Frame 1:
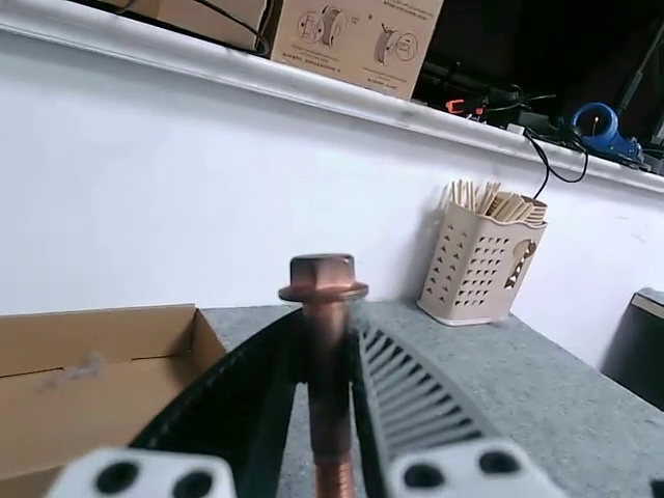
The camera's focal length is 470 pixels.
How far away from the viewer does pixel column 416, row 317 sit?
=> About 0.635 m
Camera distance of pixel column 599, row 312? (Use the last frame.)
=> About 1.025 m
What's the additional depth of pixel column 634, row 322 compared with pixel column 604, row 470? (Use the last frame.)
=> About 0.721 m
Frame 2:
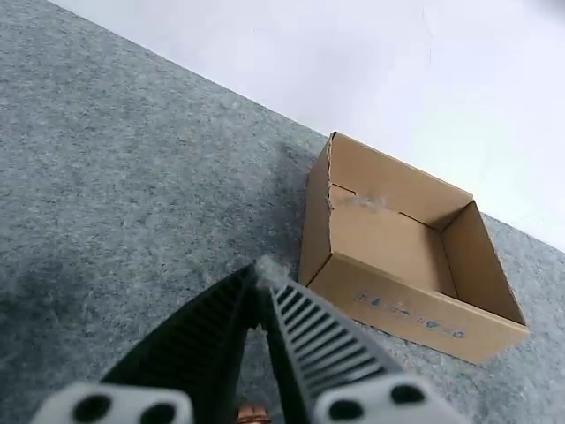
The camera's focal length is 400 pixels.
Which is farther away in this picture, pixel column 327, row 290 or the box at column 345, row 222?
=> The box at column 345, row 222
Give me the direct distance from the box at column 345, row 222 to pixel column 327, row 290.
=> About 0.104 m
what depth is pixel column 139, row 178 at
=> About 0.288 m
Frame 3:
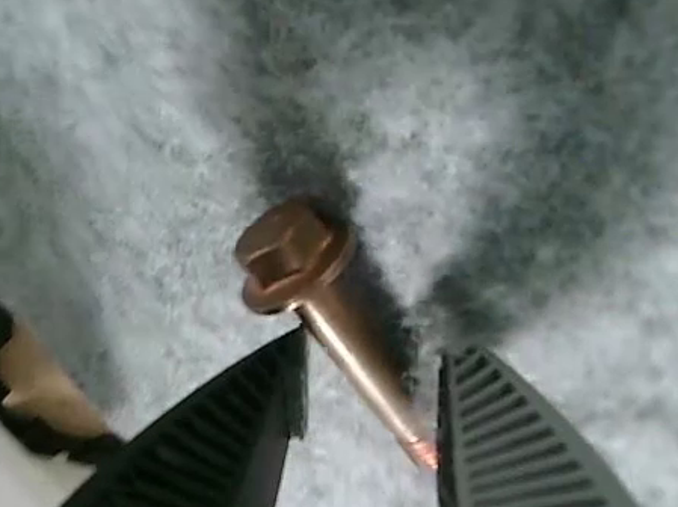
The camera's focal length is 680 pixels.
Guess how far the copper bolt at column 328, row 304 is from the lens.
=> About 0.111 m
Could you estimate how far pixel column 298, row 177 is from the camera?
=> About 0.111 m
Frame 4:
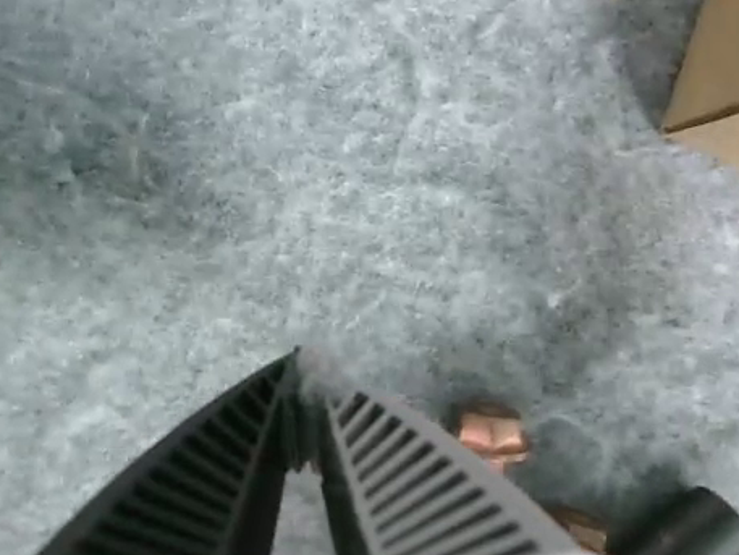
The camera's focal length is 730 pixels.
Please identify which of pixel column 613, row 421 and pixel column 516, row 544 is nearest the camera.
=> Pixel column 516, row 544
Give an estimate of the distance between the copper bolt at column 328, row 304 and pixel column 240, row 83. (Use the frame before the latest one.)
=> About 0.038 m
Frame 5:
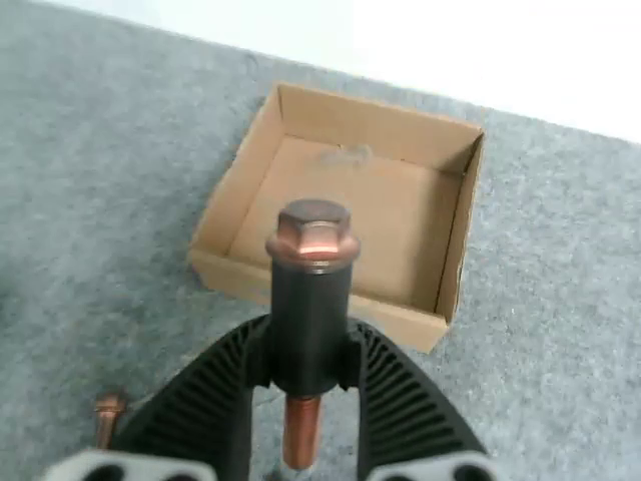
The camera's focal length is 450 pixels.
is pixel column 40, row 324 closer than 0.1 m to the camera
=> No
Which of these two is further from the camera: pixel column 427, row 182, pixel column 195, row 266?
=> Pixel column 427, row 182
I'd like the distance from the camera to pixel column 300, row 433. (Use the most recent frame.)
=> About 0.125 m
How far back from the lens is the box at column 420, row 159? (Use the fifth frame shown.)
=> About 0.342 m
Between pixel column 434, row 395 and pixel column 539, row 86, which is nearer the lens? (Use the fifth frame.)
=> Pixel column 434, row 395
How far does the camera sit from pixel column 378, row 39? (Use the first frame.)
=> About 0.578 m
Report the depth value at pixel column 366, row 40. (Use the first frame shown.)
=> About 0.572 m
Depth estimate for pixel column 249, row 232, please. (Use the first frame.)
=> About 0.508 m
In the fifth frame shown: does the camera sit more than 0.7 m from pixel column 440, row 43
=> No
